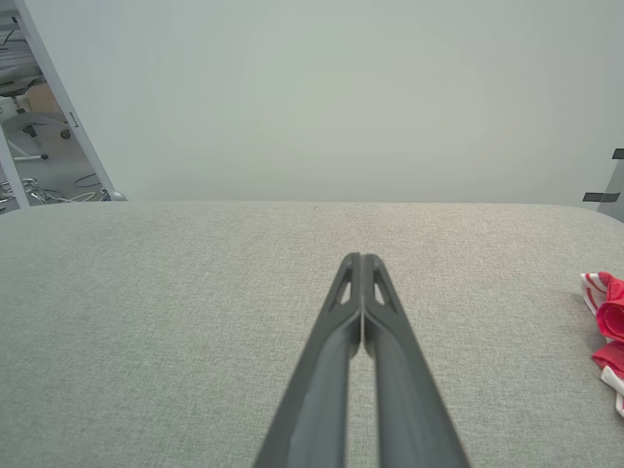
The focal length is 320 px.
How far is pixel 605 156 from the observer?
0.525 meters

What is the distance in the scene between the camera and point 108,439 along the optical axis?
0.243 metres

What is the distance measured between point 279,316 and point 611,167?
67.1 centimetres

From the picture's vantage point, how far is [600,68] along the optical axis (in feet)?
1.476

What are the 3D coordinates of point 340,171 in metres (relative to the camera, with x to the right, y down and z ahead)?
(0.064, -0.136, 0.697)

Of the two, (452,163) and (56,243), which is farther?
(452,163)

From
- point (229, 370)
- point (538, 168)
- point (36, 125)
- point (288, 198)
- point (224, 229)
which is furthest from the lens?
point (36, 125)

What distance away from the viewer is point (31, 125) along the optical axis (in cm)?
260.2

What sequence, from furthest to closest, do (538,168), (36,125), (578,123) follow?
(36,125)
(538,168)
(578,123)

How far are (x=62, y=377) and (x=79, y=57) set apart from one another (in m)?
0.710

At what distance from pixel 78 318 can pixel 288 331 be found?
0.715 feet

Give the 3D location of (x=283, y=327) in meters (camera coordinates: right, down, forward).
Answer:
(-0.025, 0.086, 0.297)

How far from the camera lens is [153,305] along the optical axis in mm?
343

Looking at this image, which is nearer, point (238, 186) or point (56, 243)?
point (56, 243)

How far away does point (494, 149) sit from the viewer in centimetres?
57.5

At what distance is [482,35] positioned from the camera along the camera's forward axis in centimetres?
47.7

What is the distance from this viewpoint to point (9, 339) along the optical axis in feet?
1.096

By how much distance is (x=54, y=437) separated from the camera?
0.250 meters

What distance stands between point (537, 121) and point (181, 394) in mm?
659

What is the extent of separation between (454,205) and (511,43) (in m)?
0.282

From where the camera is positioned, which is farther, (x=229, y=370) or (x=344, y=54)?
(x=344, y=54)

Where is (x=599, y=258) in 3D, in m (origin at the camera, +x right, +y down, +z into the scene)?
(0.333, 0.029, 0.330)

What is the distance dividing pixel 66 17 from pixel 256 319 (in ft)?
2.497
